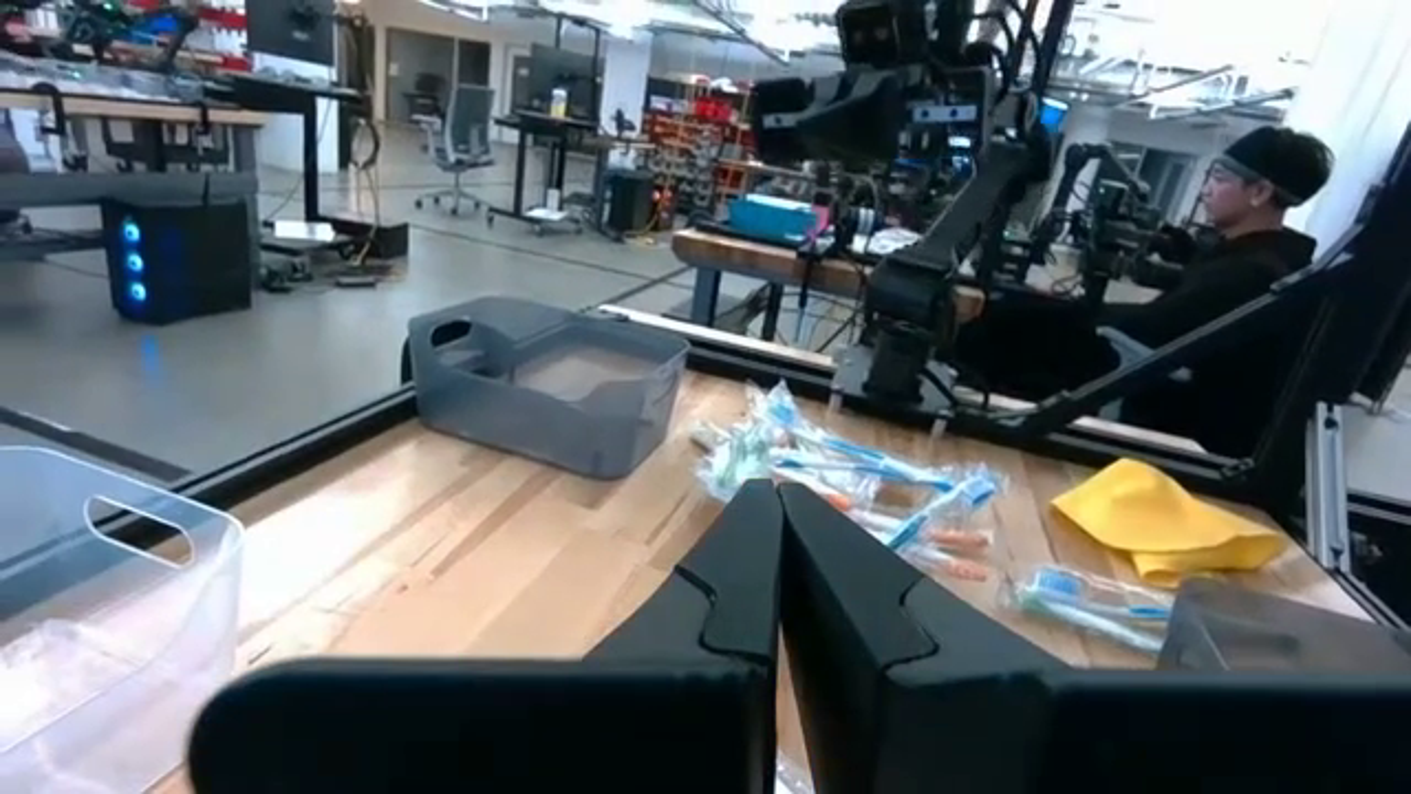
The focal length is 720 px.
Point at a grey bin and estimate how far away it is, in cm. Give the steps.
Location: (545, 415)
Opposite edges: (410, 349), (669, 414)
Apparent span = sqrt((669 - 410)**2 + (414 - 349)**2) = 267 px
Actual span ~ 20.1 cm
Depth = focal length * actual span / apparent span = 720 * 20.1 / 267 = 54.2 cm
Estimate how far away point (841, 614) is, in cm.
6.9
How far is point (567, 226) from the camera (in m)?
5.382
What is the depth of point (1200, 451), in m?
0.778
